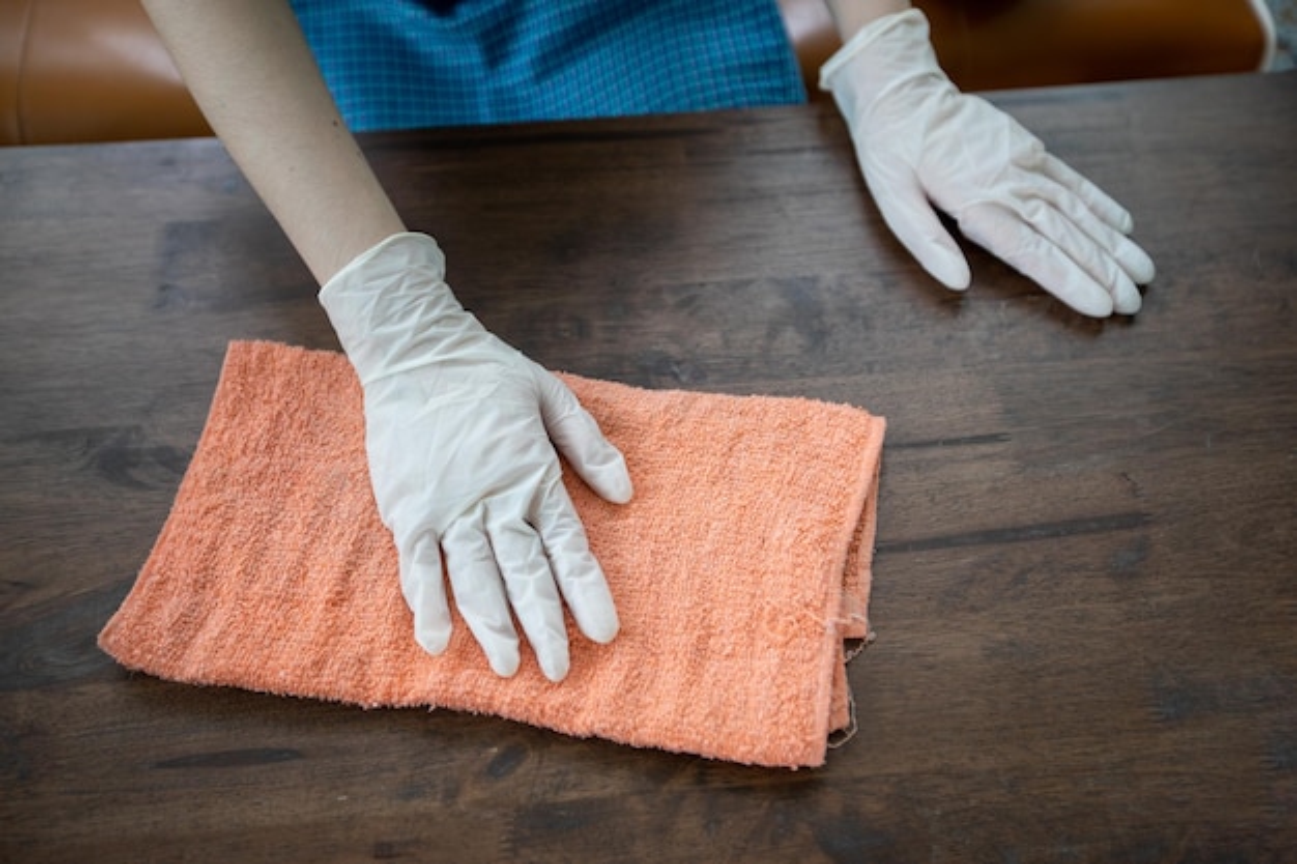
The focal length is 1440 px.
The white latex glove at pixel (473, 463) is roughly 11.0 cm across.
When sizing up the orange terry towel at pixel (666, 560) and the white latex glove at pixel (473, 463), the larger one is the orange terry towel.
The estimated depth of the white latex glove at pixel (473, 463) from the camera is 69.9 cm.
